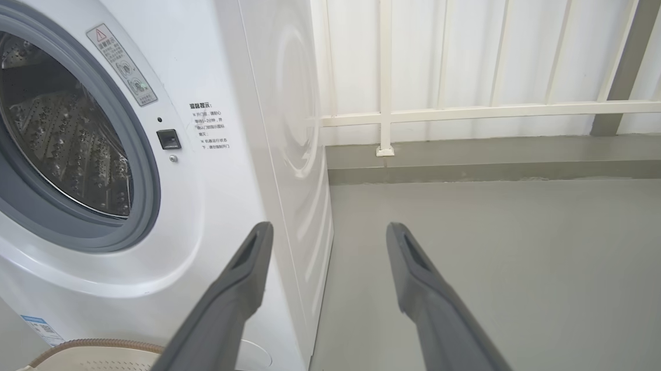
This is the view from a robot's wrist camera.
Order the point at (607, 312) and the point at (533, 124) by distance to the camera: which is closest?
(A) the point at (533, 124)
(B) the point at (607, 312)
(B)
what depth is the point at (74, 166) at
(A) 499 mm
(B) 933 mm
(A)
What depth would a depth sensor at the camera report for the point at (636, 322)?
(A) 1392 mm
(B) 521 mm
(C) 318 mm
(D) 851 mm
(B)
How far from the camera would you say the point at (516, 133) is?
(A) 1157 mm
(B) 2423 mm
(A)
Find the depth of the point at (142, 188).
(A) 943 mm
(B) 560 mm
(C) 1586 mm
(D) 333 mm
(D)
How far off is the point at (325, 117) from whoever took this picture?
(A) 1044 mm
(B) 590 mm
(A)
